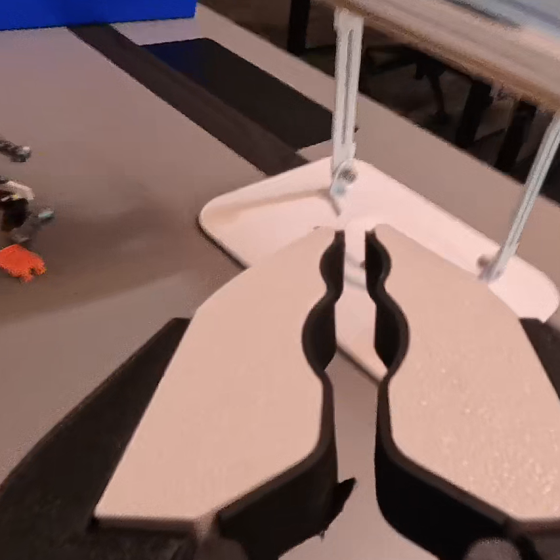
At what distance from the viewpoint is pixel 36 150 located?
0.424 meters

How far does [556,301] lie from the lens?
0.345m

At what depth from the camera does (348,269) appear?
13.47 inches

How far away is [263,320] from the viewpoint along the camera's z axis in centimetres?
9.6

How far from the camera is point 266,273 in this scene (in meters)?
0.109

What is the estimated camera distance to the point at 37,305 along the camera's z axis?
1.023 feet

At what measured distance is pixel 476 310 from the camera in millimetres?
93
